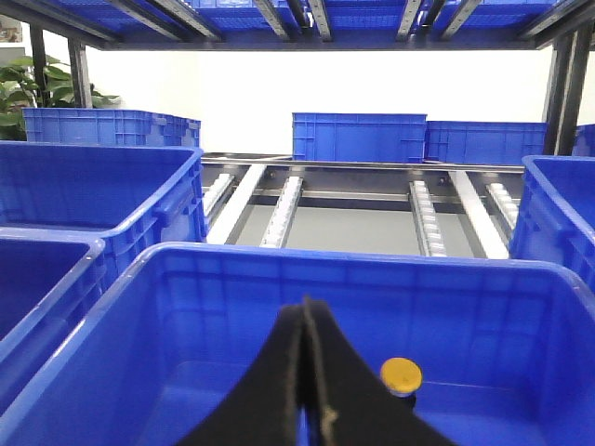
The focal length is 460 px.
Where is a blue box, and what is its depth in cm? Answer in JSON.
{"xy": [453, 141], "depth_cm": 176.5}
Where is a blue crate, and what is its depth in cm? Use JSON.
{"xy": [325, 137], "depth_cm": 147.9}
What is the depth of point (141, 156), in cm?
79.8
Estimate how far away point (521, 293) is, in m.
0.459
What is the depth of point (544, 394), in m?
0.460
